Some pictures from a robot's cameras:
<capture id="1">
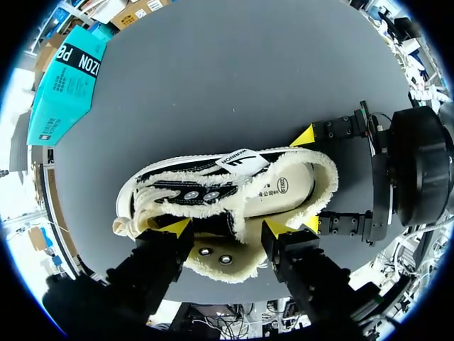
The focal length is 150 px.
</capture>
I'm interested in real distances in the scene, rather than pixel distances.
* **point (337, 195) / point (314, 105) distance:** 12 centimetres
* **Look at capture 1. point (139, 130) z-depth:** 19 centimetres
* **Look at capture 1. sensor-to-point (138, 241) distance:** 6 centimetres
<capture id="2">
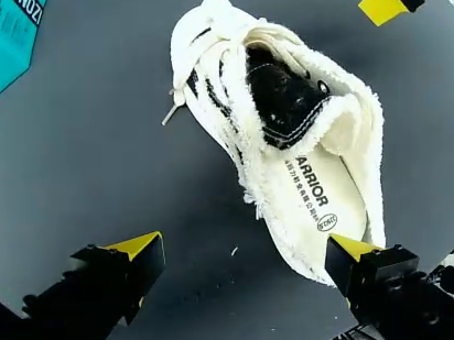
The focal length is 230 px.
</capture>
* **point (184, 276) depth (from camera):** 18 centimetres
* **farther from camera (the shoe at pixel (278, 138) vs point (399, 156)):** point (399, 156)
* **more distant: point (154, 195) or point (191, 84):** point (154, 195)
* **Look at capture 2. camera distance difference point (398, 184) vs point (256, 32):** 7 centimetres
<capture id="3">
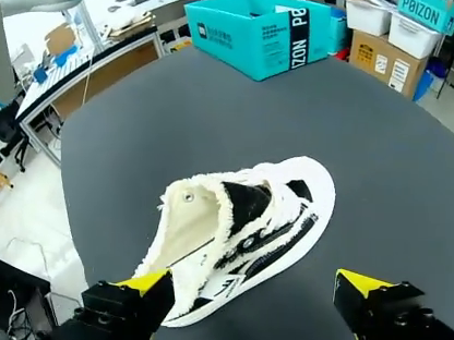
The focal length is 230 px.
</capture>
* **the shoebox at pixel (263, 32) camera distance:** 38 centimetres
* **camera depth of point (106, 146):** 42 centimetres
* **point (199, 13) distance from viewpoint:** 49 centimetres
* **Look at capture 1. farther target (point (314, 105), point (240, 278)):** point (314, 105)
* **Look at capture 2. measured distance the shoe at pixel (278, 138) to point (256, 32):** 7 centimetres
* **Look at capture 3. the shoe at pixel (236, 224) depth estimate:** 16 centimetres
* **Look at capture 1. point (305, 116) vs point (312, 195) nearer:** point (312, 195)
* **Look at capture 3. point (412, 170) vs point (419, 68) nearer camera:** point (412, 170)
